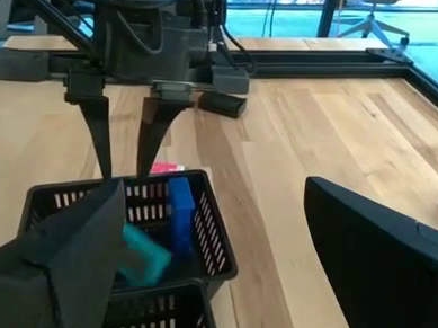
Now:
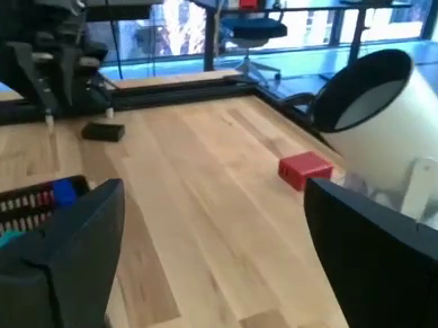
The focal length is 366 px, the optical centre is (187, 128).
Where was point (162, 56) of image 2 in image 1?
[270, 3]
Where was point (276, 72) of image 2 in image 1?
[403, 36]
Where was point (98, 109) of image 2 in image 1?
[219, 77]
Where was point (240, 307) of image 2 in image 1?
out of view
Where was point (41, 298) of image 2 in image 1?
on the gripper
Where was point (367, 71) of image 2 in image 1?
out of view
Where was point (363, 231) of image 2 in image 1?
on the gripper
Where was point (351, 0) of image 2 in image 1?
out of view
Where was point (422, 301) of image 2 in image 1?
on the gripper
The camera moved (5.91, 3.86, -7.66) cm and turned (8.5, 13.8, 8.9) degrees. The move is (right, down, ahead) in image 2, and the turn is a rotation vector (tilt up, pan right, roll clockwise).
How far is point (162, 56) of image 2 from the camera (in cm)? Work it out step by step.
Match in image 1: (270, 3)
Lens distortion: small
Corrected for the turn = (270, 3) rotated by (-8.5, -13.8, -8.9) degrees = (164, 59)
Disparity in y = 59 − 56 = 3 px, too small to triangulate
Depth by eye ≈ 361.3 cm
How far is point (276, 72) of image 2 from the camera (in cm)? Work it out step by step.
Match in image 1: (403, 36)
Lens distortion: small
Corrected for the turn = (403, 36) rotated by (-8.5, -13.8, -8.9) degrees = (283, 76)
Disparity in x = 283 − 276 = 7 px, too small to triangulate
Depth by eye ≈ 356.7 cm
